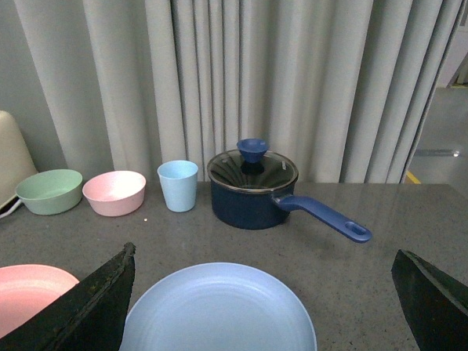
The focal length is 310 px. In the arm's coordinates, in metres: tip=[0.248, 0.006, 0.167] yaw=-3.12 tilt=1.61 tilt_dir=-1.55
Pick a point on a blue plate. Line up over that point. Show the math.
Blue plate: pixel (219, 318)
Spot straight below the gripper: below the picture
Error right in the picture ~ -0.034 m
Error up in the picture ~ 0.199 m
Picture right, in the arm's axes = (cos(yaw), sin(yaw)) = (cos(-3.12), sin(-3.12)) = (-1.000, -0.022)
Picture up, in the arm's axes = (-sin(yaw), cos(yaw)) = (0.022, -1.000)
Move = error right * picture right + error up * picture up = -0.034 * (-1.000, -0.022) + 0.199 * (0.022, -1.000) = (0.038, -0.198) m
Target = tip + move = (0.248, 0.006) + (0.038, -0.198) = (0.286, -0.192) m
Length of the move = sqrt(0.038**2 + (-0.198)**2) = 0.202 m
Lined up before the move (within 0.02 m)? 0.202 >= 0.02, so no
